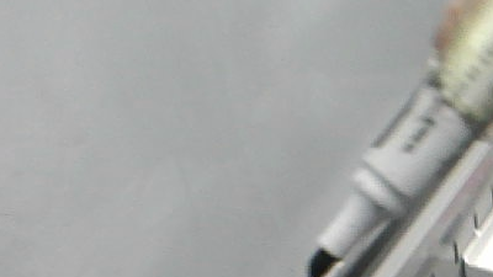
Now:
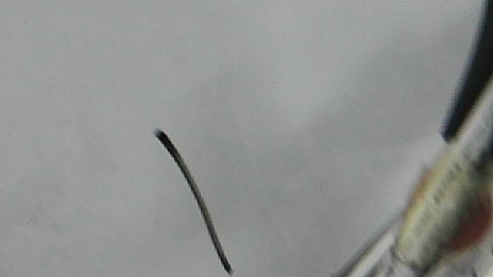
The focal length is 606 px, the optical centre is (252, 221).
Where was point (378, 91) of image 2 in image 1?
[387, 54]
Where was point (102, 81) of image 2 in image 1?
[83, 34]
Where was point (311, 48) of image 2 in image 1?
[322, 1]
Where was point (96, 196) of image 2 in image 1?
[70, 177]
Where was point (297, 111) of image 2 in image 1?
[302, 76]
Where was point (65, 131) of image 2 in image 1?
[35, 96]
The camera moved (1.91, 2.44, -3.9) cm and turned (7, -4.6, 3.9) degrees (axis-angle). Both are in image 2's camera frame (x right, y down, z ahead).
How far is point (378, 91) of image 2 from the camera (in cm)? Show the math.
Match in image 1: (387, 54)
Lens distortion: small
Without the rotation = (387, 54) rotated by (-7, 4.6, -3.9) degrees = (426, 119)
Shift in x = 426 - 378 = 48 px
Pixels from centre = 426 - 252 = 174 px
Depth = (focal length * move right - pixels from centre * move ahead) / shift = (606 * 1.91 - 174 * (-3.9)) / 48 = (1157.46 - (-678.6)) / 48 = 1836.06 / 48 = 38.3 cm
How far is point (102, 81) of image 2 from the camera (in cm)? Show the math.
Match in image 1: (83, 34)
Lens distortion: small
Without the rotation = (83, 34) rotated by (-7, 4.6, -3.9) degrees = (129, 125)
Shift in y = 125 - 81 = 44 px
Pixels from centre = 125 - 221 = -96 px
Depth = (focal length * move down - pixels from centre * move ahead) / shift = (606 * 2.44 - (-96) * (-3.9)) / 44 = (1478.64 - 374.4) / 44 = 1104.24 / 44 = 25.1 cm
